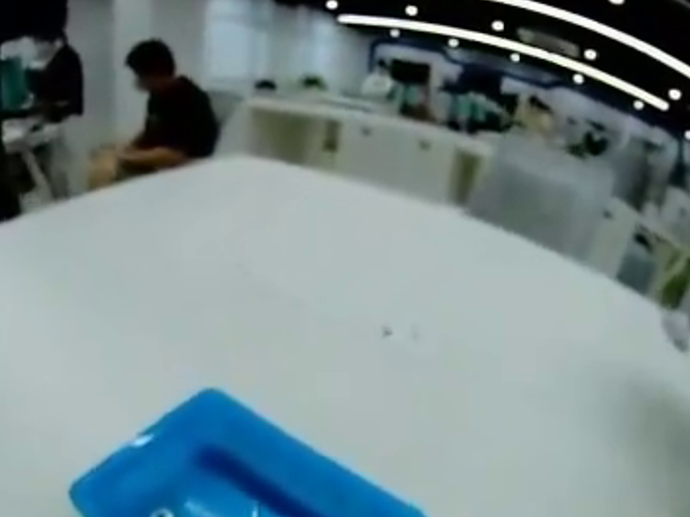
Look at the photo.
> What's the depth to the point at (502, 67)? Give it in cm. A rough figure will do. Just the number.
491
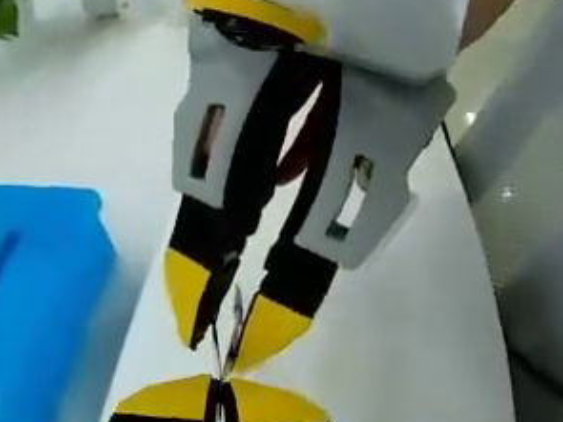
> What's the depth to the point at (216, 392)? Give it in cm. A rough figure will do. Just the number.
10
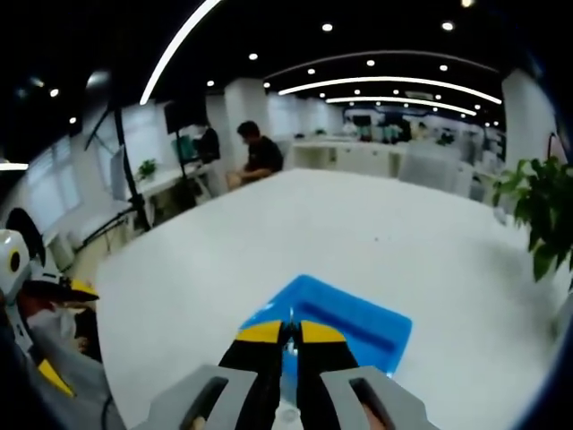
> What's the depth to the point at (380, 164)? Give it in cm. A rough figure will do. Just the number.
214
